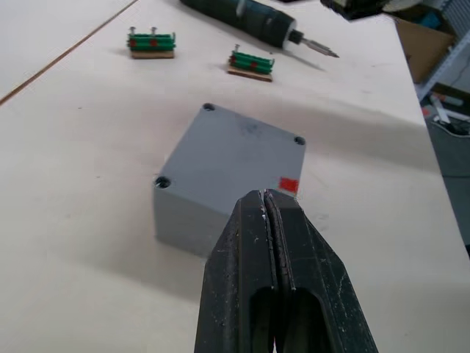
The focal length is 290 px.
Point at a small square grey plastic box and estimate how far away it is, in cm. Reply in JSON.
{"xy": [227, 172], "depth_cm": 15.1}
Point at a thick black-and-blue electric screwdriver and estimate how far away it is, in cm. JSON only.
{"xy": [247, 15], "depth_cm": 35.1}
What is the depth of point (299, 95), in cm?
31.4
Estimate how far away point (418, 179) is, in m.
0.275
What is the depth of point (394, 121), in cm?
32.9
